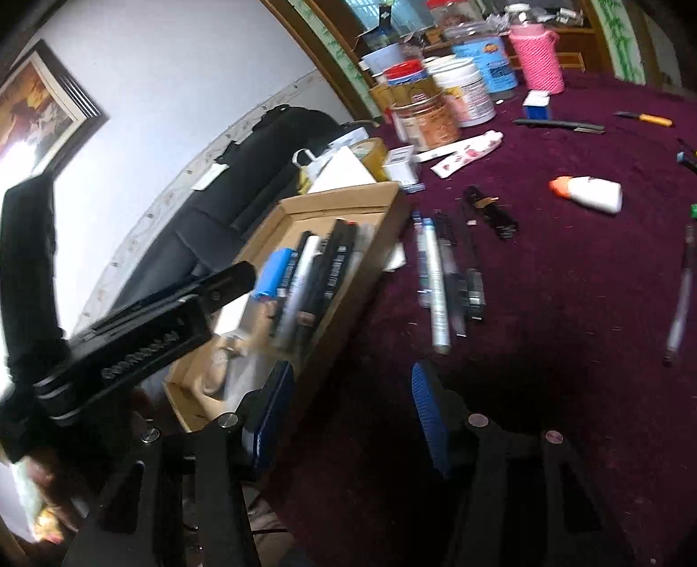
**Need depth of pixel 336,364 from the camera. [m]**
0.218 m

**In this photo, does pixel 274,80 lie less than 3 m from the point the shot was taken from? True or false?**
True

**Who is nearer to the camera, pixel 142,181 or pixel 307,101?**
Pixel 142,181

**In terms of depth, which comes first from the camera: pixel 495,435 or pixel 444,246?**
Pixel 495,435

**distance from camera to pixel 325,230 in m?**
0.336 m

